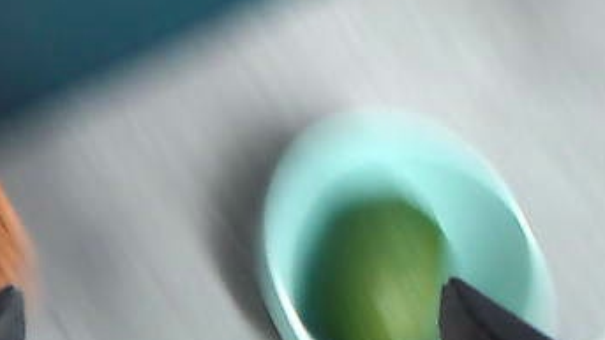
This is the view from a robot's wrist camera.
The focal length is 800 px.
How far away from the fingertips is the avocado, in millimeters? Answer: about 204 mm
